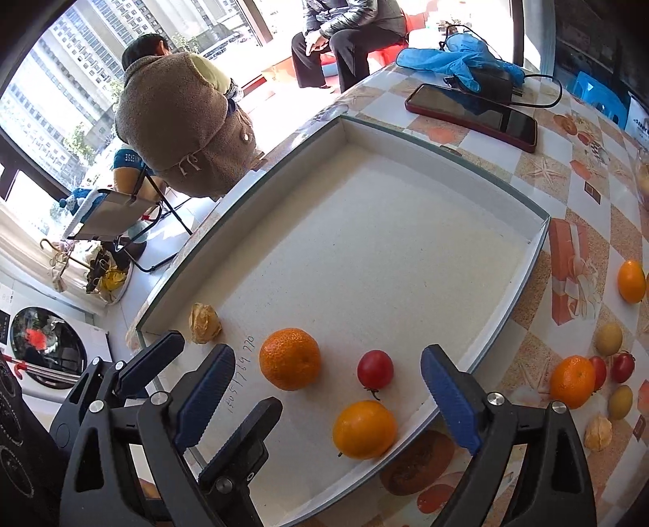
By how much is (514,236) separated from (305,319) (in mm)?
172

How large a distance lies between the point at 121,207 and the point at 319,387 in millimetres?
1025

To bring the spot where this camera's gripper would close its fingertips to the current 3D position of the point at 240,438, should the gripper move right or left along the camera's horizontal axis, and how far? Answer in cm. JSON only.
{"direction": "left", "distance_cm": 3.6}

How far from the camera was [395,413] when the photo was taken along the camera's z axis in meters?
0.134

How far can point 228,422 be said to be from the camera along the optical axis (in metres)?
0.158

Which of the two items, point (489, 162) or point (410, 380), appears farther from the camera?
point (489, 162)

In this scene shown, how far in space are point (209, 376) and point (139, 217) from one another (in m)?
1.100

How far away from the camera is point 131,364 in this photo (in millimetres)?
106

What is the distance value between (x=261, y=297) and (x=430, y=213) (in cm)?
14.7

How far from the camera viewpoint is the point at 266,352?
0.139 meters

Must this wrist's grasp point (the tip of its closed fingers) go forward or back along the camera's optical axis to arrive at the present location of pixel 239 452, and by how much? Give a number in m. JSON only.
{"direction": "back", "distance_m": 0.050}

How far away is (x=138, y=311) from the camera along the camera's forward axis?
1.062 m

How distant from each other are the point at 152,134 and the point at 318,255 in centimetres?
72.7

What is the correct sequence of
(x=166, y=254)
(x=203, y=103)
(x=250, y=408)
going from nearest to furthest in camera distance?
1. (x=250, y=408)
2. (x=203, y=103)
3. (x=166, y=254)

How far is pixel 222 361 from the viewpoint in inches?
3.74

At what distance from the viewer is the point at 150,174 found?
782 millimetres

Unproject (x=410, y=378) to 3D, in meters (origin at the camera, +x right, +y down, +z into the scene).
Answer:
(0.052, 0.063, 0.140)

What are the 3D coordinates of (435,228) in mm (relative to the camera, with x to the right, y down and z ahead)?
(81, -37, 173)

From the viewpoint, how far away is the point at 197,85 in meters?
0.496

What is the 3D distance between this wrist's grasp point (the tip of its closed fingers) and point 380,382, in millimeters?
39

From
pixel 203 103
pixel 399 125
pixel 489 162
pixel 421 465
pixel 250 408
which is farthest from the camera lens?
pixel 203 103

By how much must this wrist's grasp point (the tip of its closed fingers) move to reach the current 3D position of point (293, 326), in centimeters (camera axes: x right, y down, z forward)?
(-2.5, -0.1, 4.5)

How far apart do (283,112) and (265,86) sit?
0.406 m

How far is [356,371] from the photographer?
0.152m

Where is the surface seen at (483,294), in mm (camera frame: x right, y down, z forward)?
(105, 12, 145)

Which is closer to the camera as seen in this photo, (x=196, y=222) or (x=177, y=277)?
(x=177, y=277)

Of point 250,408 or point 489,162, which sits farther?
point 489,162
